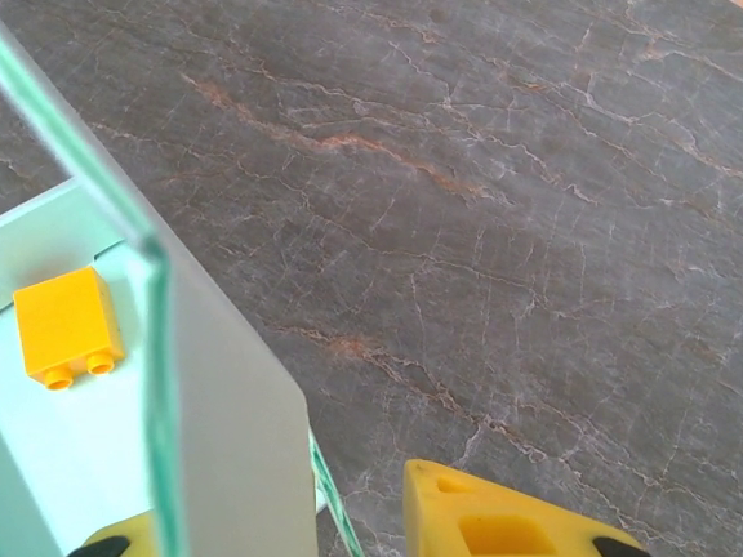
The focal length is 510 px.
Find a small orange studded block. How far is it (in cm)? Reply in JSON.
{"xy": [66, 321], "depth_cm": 19.5}
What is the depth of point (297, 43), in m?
0.29
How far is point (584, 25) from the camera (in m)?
0.31
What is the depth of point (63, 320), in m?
0.20
